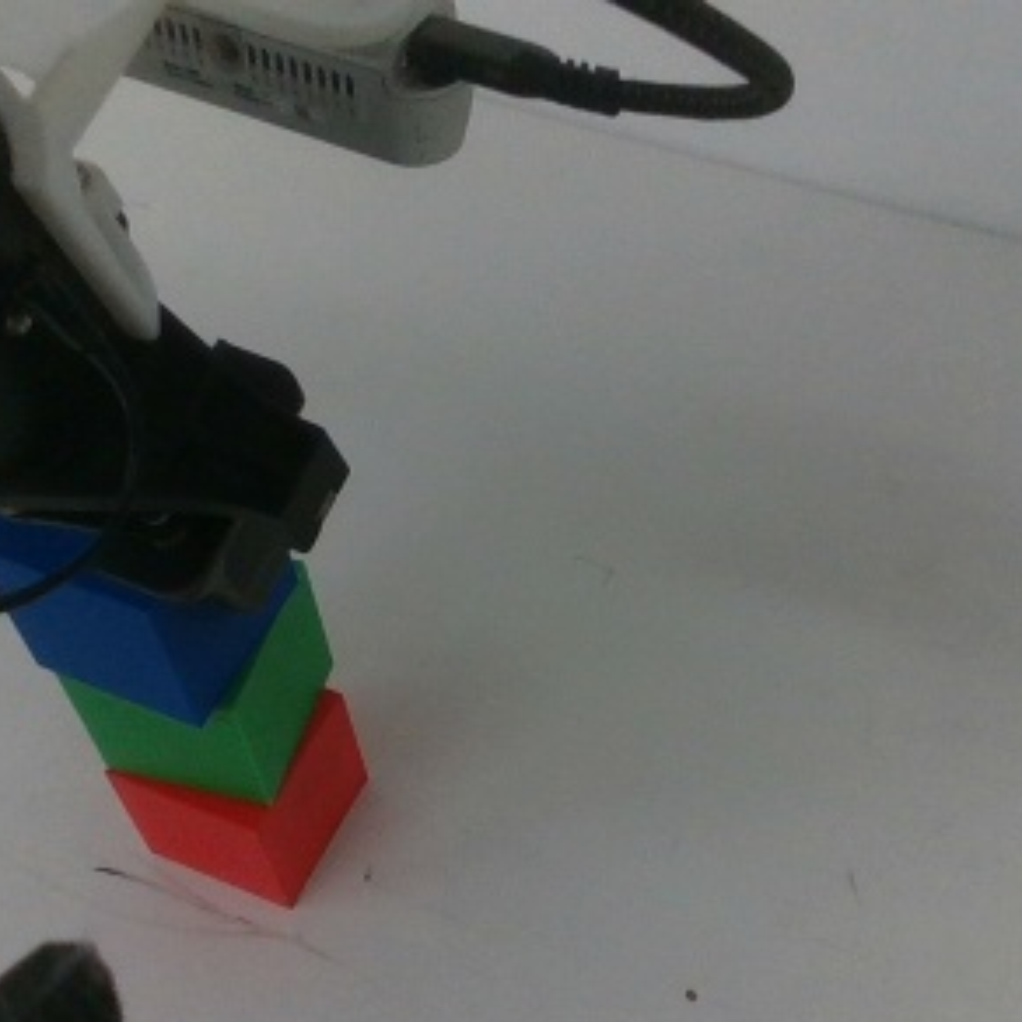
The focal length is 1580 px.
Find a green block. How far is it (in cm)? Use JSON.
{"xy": [229, 754], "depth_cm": 41.7}
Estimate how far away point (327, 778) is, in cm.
47.2
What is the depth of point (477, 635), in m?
0.534
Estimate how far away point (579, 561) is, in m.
0.549
